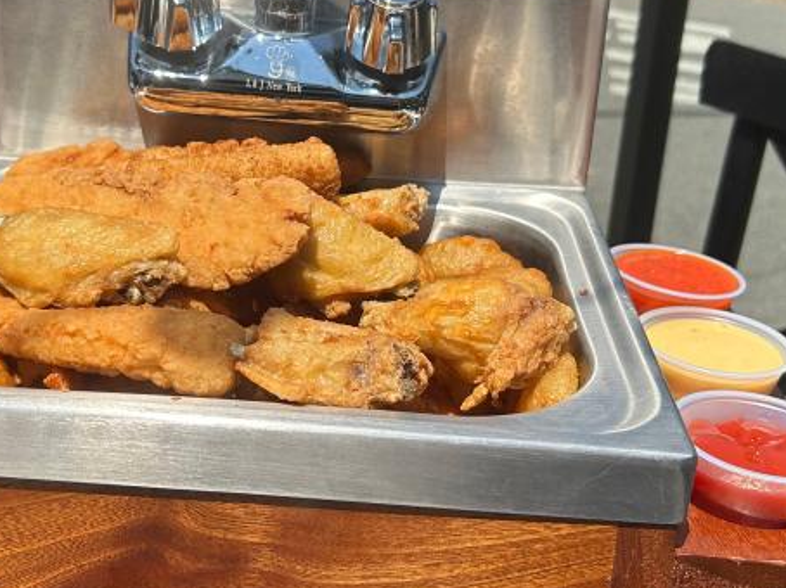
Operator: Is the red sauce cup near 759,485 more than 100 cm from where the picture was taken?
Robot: no
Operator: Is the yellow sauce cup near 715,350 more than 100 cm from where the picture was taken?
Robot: no
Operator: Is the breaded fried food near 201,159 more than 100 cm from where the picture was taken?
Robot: no
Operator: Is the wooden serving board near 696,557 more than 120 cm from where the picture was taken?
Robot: no
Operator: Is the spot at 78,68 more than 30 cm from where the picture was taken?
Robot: yes
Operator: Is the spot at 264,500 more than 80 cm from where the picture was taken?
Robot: no
